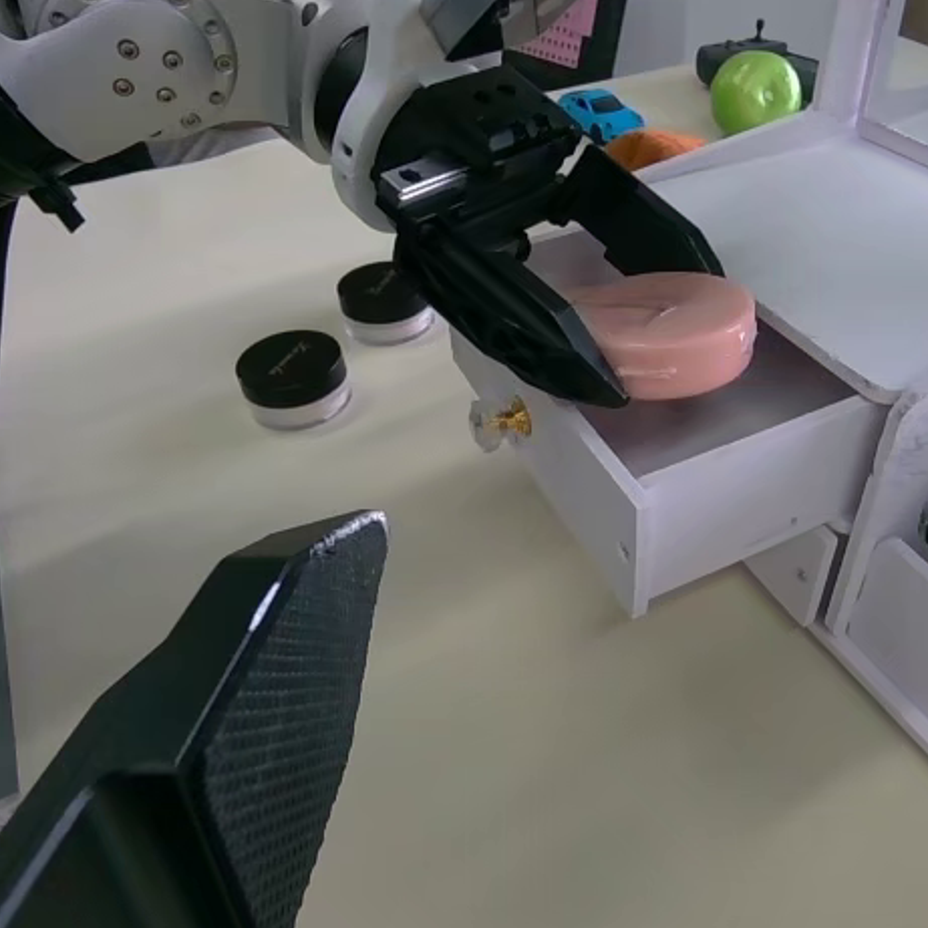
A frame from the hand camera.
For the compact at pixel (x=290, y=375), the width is 0.050 meters.
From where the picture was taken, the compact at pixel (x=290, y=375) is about 0.390 meters away.
